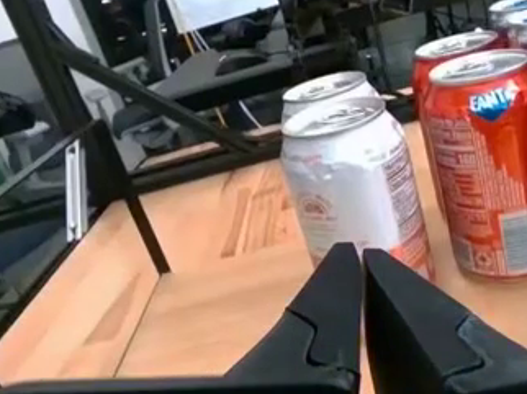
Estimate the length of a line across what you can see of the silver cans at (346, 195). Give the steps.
Real span ≈ 6.1 cm
Opposite edges: (296, 207), (414, 181)
Span in the image = √((414 − 296)² + (207 − 181)²) = 121 px
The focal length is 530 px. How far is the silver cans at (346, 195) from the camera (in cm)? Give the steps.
Distance from the camera = focal length × real span ÷ span in the image = 530 × 6.1 ÷ 121 = 26.7 cm
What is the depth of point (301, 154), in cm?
24.9
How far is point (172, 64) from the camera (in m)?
3.179
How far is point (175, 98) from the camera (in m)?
1.153
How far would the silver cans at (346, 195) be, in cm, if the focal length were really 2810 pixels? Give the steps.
Distance from the camera = focal length × real span ÷ span in the image = 2810 × 6.1 ÷ 121 = 141.7 cm
